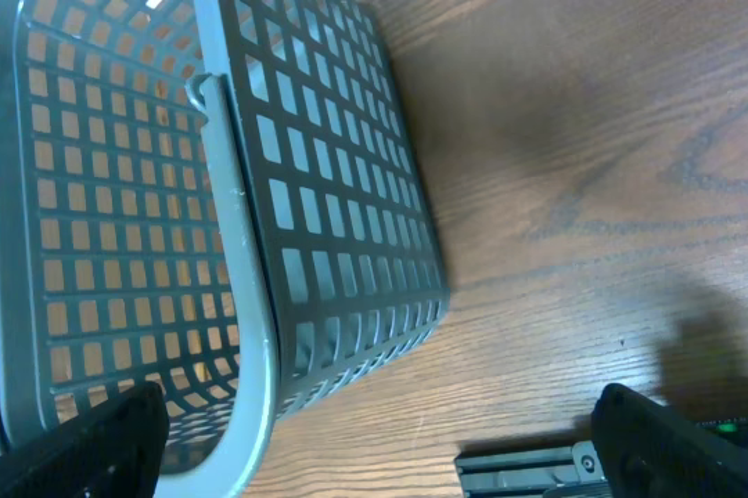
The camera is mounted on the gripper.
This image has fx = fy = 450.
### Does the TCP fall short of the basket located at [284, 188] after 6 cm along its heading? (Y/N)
Y

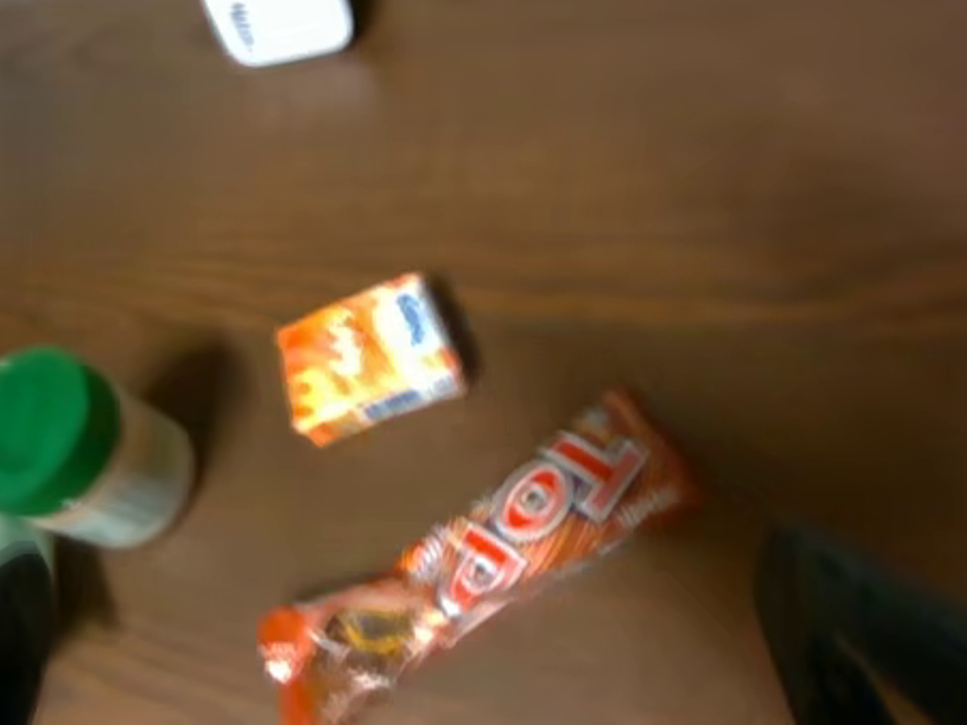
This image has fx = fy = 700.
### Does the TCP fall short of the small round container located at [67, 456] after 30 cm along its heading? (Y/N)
N

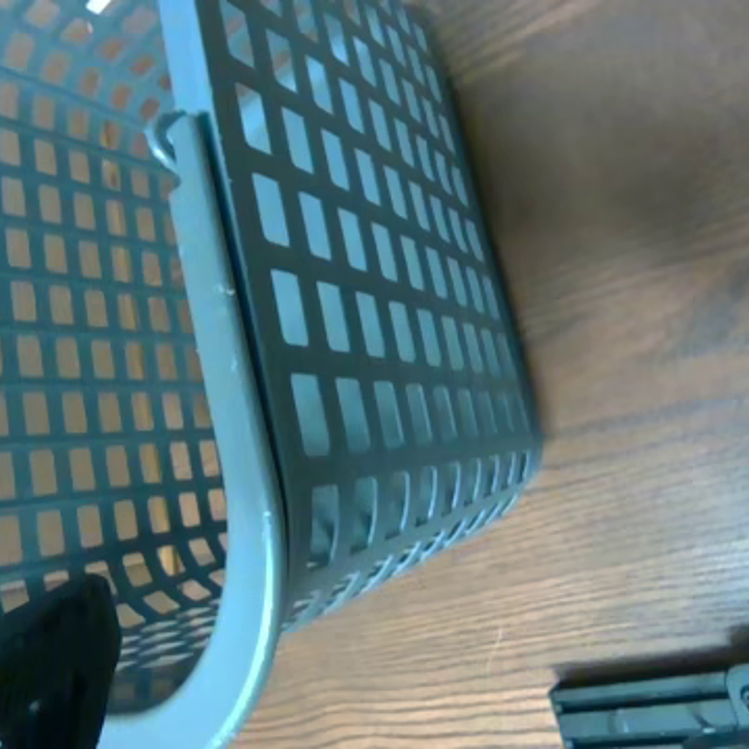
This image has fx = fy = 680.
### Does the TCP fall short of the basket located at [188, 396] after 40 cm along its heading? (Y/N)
N

